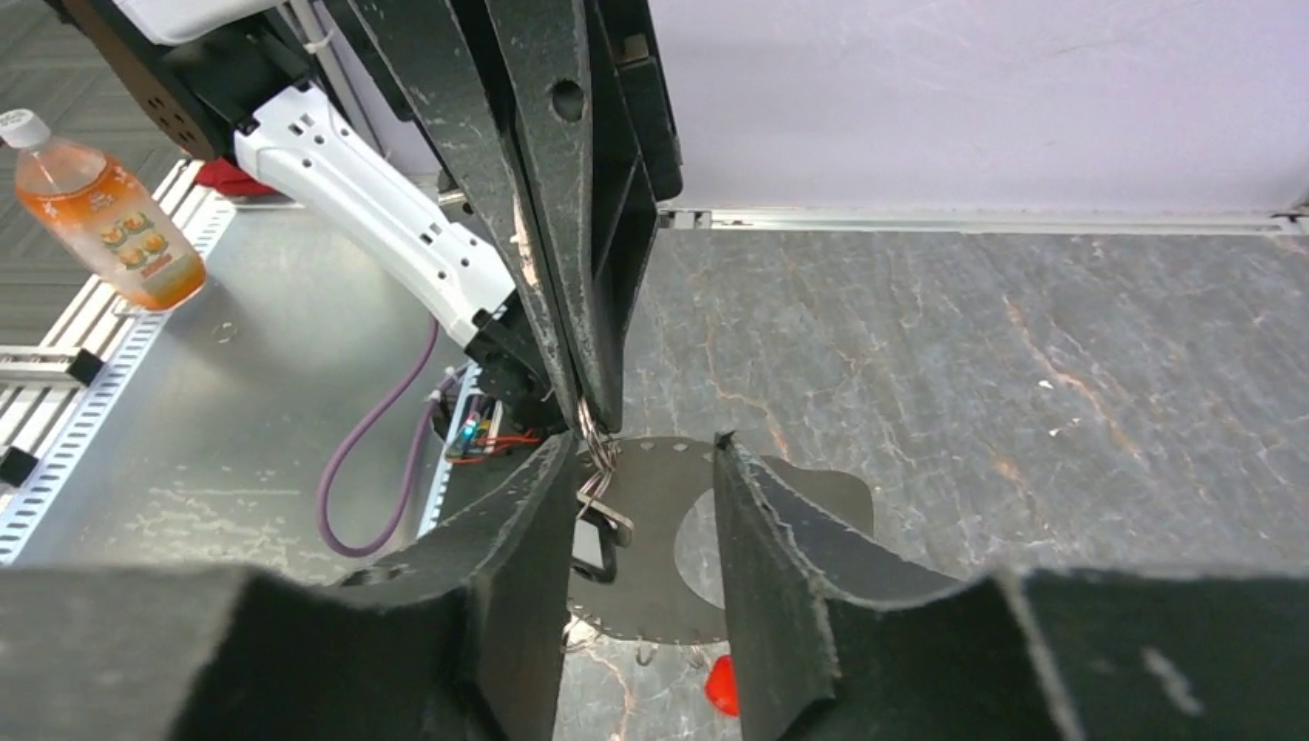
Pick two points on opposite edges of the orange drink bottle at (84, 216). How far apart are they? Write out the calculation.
Physical size ~ 8.7 cm
Edges: (60, 241), (129, 171)
Size in the image = sqrt((129 - 60)**2 + (241 - 171)**2) = 98 px
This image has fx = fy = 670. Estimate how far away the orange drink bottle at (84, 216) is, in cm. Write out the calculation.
Distance from the camera = focal length * physical size / size in the image = 670 * 8.7 / 98 = 59.5 cm
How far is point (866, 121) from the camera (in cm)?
67.6
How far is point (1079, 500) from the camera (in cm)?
50.8
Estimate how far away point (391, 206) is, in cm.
43.9
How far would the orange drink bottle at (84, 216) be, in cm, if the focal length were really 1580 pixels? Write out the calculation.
Distance from the camera = focal length * physical size / size in the image = 1580 * 8.7 / 98 = 140.3 cm
